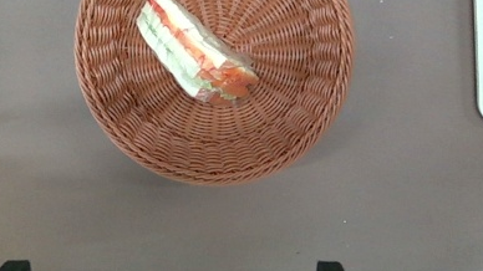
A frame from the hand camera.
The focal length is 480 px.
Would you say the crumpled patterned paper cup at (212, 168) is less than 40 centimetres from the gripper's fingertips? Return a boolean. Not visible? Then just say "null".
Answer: null
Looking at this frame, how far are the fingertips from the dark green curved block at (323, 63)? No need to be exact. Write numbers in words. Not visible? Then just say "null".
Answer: null
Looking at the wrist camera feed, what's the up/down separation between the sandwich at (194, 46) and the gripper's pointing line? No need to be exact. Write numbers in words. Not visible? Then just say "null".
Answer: Up seven centimetres
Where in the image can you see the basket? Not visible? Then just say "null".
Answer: (296, 108)
